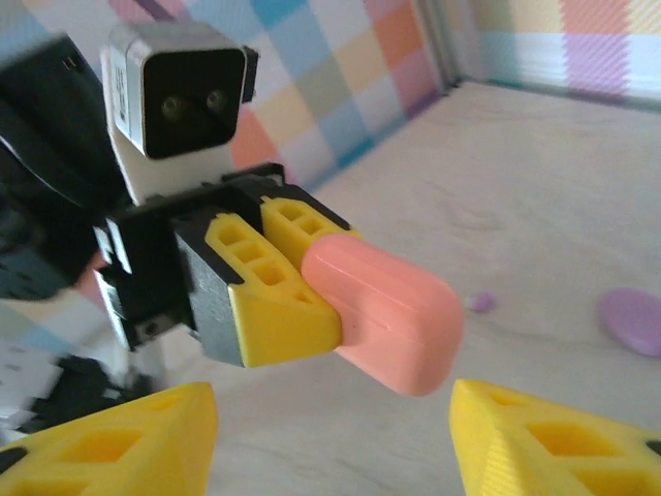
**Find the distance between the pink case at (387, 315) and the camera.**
12.1 cm.

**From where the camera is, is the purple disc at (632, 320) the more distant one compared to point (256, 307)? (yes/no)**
Yes.

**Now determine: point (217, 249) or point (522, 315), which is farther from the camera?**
Point (522, 315).

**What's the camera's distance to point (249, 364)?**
14.4 cm.

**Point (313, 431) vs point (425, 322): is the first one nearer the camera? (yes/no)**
No.

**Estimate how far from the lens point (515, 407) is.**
7.5 cm.

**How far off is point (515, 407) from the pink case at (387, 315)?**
5.0 cm.

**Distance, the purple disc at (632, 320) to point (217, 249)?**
33.7 cm.

